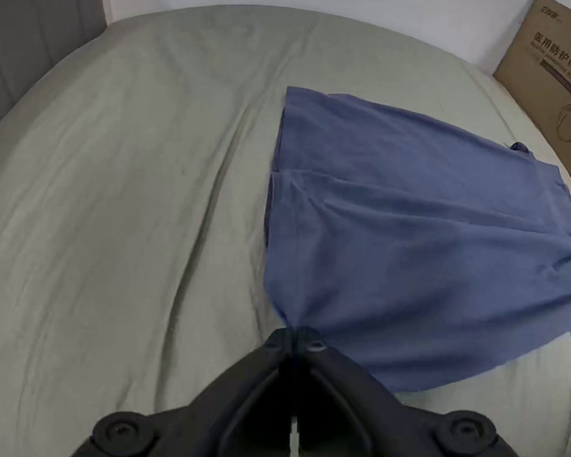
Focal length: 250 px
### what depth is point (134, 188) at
Point (134, 188) sits about 19.3 centimeters away.

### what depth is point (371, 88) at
Point (371, 88) sits about 32.5 centimeters away.

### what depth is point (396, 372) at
Point (396, 372) sits about 13.9 centimeters away.

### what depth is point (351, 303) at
Point (351, 303) sits about 15.9 centimeters away.

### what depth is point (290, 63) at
Point (290, 63) sits about 33.6 centimeters away.

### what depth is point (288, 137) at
Point (288, 137) sits about 24.1 centimeters away.

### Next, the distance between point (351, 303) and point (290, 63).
Somewhere around 36.0 centimeters.

